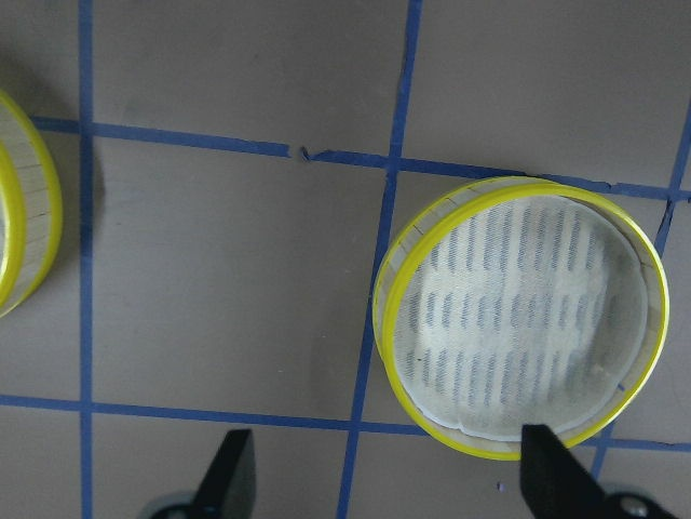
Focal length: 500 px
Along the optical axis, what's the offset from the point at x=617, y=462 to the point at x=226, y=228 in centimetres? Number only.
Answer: -7.8
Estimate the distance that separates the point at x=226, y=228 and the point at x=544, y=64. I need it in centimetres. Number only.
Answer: 28.1
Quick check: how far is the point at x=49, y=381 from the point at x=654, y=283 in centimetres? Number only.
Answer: 50.2
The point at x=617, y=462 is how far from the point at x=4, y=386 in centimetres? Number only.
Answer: 56.5
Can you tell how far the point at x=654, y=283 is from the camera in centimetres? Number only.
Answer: 37.9
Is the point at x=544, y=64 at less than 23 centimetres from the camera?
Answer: No
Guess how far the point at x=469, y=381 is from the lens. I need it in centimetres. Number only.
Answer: 42.1
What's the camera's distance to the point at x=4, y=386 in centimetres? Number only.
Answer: 42.7
